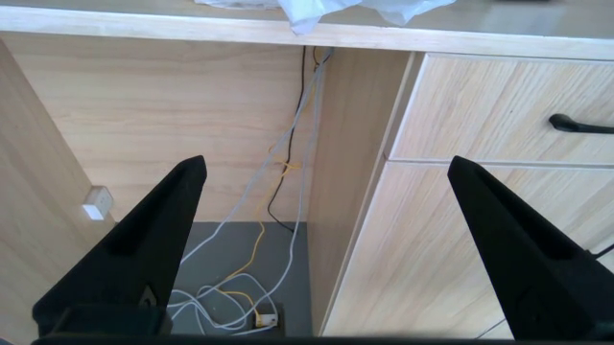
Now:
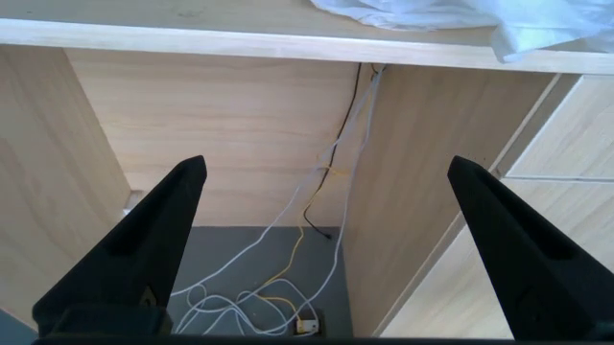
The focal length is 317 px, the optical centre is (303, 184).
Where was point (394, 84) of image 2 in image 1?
[329, 76]
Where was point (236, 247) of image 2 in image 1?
[201, 242]
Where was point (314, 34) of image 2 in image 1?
[144, 16]
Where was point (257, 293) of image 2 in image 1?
[218, 288]
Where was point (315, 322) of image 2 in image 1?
[274, 316]
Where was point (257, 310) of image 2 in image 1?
[217, 304]
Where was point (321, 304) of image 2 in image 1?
[281, 298]
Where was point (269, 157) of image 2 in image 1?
[225, 152]
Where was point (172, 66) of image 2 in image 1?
[115, 61]
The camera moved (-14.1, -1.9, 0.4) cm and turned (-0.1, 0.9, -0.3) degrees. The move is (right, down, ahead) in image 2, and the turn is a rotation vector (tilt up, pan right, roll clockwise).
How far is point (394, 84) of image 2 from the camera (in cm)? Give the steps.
Match in image 1: (329, 76)
Lens distortion: small
Corrected for the turn = (329, 76) rotated by (0.1, -0.9, 0.3) degrees = (325, 76)
Shift in x = 325 - 394 = -69 px
Pixels from centre = 325 - 303 = 22 px
Depth = (focal length × move right - pixels from centre × move ahead) / shift = (317 × (-14.1) - 22 × 0.4) / (-69) = (-4469.7 - 8.8) / (-69) = -4478.5 / (-69) = 64.9 cm
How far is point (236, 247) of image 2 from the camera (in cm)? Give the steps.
Match in image 1: (201, 242)
Lens distortion: small
Corrected for the turn = (201, 242) rotated by (0.1, -0.9, 0.3) degrees = (195, 241)
Shift in x = 195 - 236 = -41 px
Pixels from centre = 195 - 303 = -108 px
Depth = (focal length × move right - pixels from centre × move ahead) / shift = (317 × (-14.1) - (-108) × 0.4) / (-41) = (-4469.7 - (-43.2)) / (-41) = -4426.5 / (-41) = 108.0 cm
